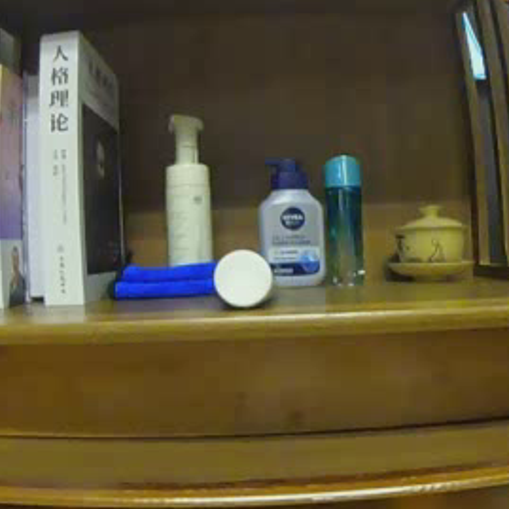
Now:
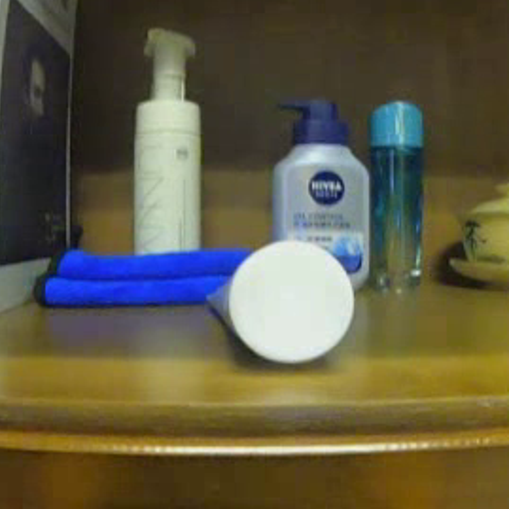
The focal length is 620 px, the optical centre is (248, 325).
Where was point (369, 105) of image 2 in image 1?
[323, 158]
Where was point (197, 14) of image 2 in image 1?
[207, 92]
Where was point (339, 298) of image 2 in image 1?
[266, 274]
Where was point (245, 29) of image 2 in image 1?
[243, 100]
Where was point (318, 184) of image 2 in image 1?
[287, 216]
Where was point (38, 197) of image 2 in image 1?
[104, 231]
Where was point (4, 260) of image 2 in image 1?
[90, 271]
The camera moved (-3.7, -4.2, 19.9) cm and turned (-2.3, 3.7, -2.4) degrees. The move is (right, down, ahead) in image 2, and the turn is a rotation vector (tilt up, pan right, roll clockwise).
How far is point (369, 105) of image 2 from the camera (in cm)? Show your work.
Same point in image 1: (323, 158)
Lens distortion: too large to triangulate
Estimated depth: about 46.6 cm
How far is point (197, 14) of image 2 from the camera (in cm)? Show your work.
Same point in image 1: (207, 92)
Lens distortion: too large to triangulate
Estimated depth: about 44.8 cm
